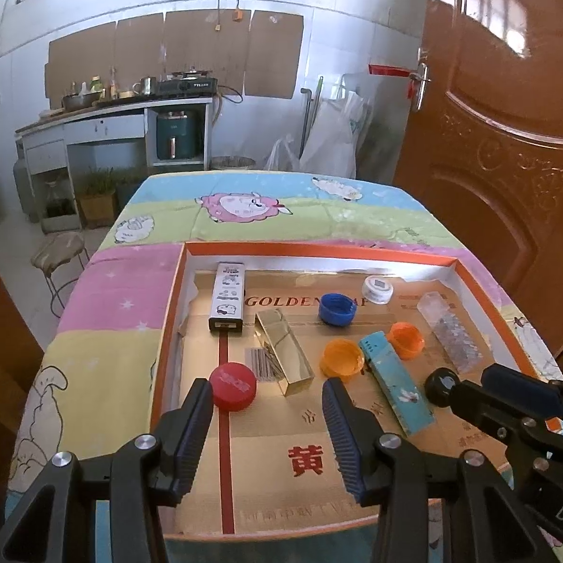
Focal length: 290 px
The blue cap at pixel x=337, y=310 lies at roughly 239 mm from the camera.
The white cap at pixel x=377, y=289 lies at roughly 258 mm from the camera.
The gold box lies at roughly 195 mm from the camera.
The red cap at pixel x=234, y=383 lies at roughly 172 mm from the camera.
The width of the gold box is 21 mm.
